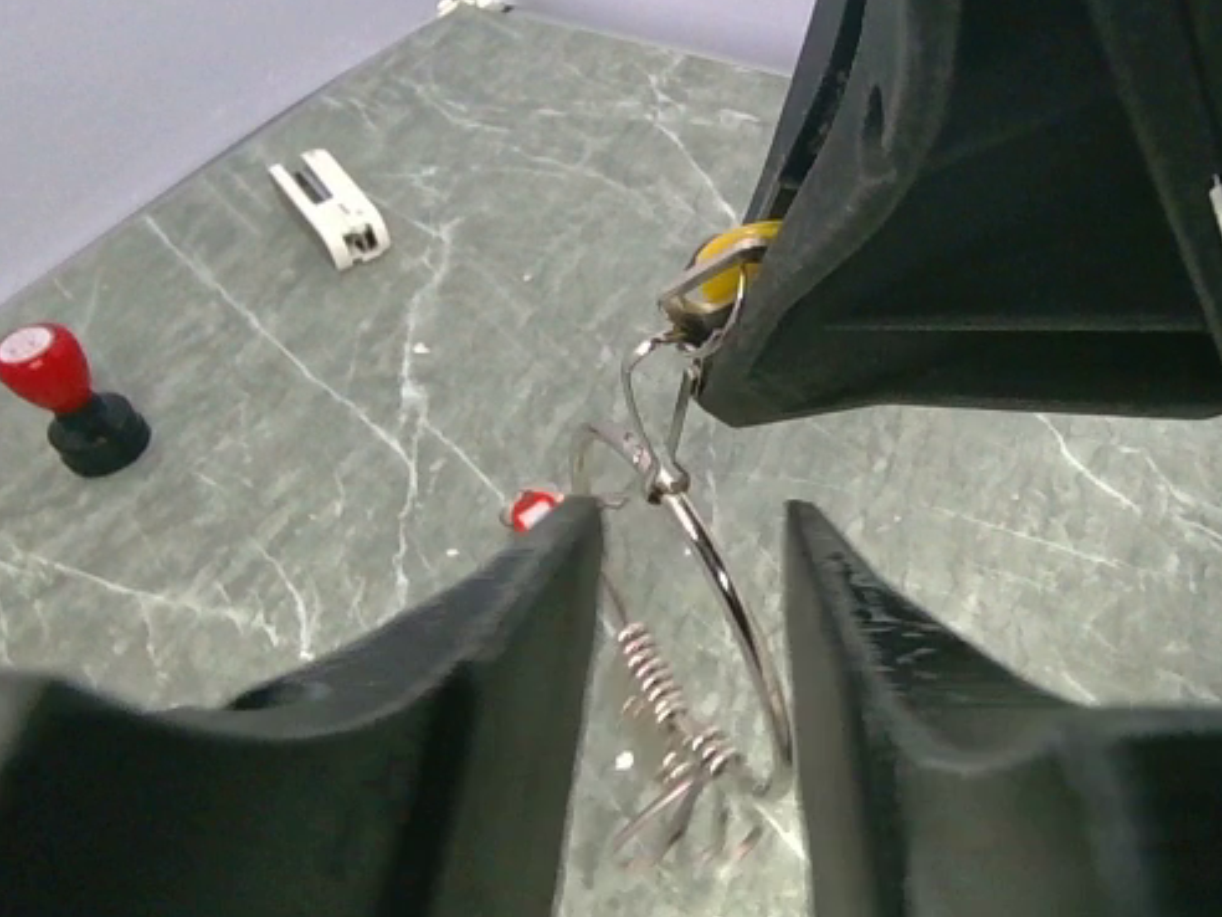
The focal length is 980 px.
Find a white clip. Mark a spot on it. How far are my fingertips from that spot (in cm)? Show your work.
Where the fingertips would meet: pixel (738, 532), depth ≈ 14.9 cm
White clip: pixel (348, 227), depth ≈ 57.0 cm
Ahead = object depth − fingertip depth = 57.0 − 14.9 = 42.1 cm
Right of the fingertips ≈ -22.5 cm
Down from the fingertips ≈ -12.6 cm
Distance = √(ahead² + right² + down²) = √(42.1² + (-22.5)² + (-12.6)²) = 49.4 cm
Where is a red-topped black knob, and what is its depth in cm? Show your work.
Pixel: (95, 433)
Opposite edges: (13, 333), (125, 466)
Apparent span = √((125 − 13)² + (466 − 333)²) = 174 px
Actual span ≈ 8.0 cm
Depth = focal length × actual span ÷ apparent span = 980 × 8.0 ÷ 174 = 45.1 cm
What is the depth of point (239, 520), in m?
0.462
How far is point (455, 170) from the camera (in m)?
0.650
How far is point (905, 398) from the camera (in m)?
0.146
